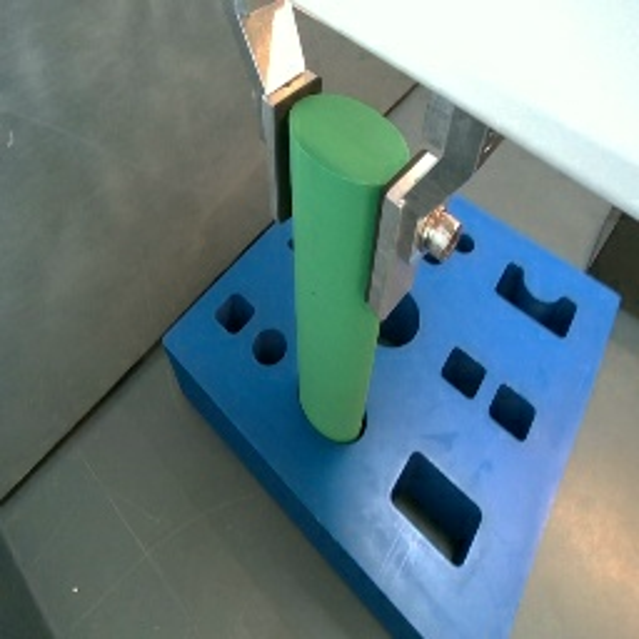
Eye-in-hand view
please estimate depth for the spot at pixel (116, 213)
297 millimeters
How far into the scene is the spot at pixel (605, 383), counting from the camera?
301 millimeters
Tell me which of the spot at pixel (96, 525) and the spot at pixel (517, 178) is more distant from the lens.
the spot at pixel (517, 178)
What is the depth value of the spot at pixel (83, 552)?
247 millimeters
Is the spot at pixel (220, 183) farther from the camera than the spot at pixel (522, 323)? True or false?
true
